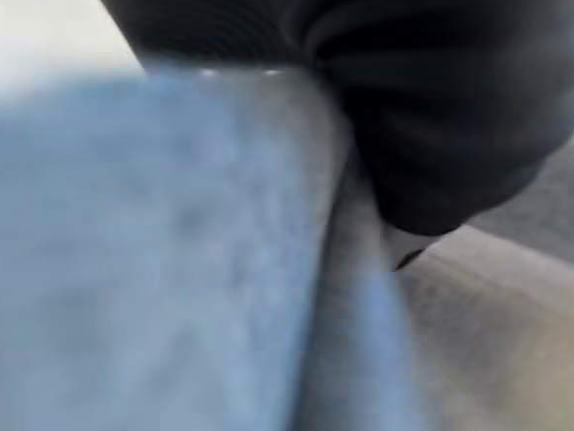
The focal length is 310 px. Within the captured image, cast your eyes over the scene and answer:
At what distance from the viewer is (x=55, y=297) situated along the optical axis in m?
0.028

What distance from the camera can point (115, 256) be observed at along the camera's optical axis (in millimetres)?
32

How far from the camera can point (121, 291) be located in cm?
3.1

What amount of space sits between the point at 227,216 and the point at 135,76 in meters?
0.019

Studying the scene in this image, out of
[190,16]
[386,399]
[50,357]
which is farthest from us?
[190,16]

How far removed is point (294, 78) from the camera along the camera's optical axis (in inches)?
2.60

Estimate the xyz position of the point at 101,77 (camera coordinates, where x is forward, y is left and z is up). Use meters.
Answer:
(0.035, 0.021, 0.015)

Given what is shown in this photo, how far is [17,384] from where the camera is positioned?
0.025 meters

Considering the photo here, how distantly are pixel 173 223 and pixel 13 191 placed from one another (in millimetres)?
14

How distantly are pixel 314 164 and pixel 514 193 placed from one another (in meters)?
0.056

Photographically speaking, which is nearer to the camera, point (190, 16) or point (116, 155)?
point (116, 155)

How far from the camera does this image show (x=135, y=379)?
0.098ft

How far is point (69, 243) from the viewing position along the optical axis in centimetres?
3.0

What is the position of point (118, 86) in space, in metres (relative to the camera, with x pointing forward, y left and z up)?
(0.035, 0.019, 0.014)

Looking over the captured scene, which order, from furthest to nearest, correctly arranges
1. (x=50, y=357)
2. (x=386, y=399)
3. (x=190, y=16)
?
(x=190, y=16)
(x=386, y=399)
(x=50, y=357)

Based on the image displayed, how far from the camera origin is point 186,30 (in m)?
0.087

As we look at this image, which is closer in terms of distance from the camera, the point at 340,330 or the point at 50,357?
the point at 50,357

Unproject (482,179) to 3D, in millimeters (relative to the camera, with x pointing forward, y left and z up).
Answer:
(63, -40, 7)

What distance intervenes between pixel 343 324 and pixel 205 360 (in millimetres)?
31

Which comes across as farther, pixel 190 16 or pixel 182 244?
pixel 190 16

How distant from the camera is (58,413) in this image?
26mm

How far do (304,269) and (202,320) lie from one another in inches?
1.28

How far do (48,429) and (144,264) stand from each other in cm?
1.6
